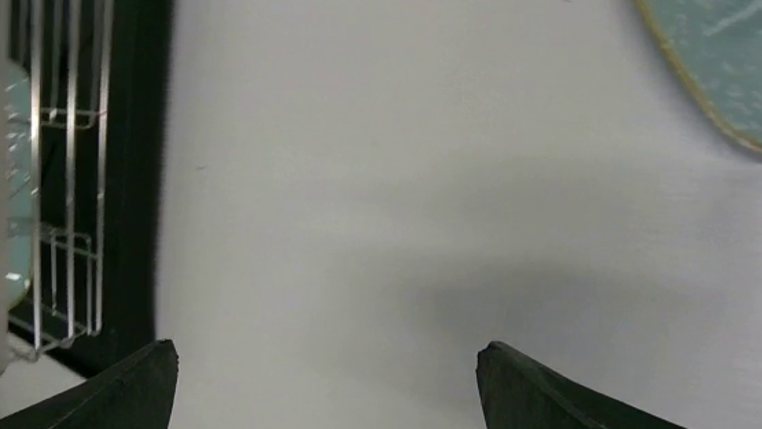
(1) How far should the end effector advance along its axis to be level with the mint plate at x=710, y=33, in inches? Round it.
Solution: around 5 inches
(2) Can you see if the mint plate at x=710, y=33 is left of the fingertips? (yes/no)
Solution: no
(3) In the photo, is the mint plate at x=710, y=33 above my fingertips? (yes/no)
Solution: yes
